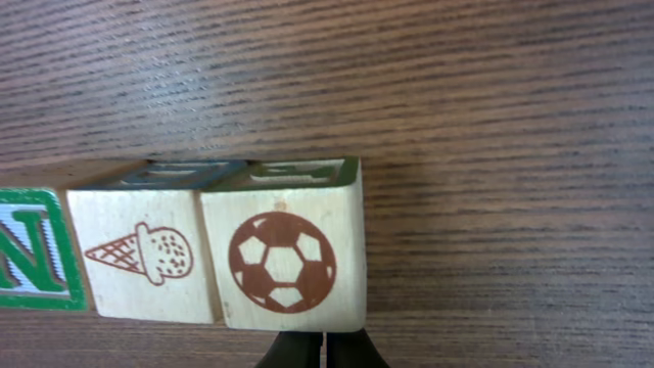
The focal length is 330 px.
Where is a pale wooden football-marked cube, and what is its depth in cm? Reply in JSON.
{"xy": [284, 208], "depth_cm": 6.0}
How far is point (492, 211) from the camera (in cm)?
8.6
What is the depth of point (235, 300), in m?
0.068
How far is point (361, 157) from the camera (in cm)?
8.7
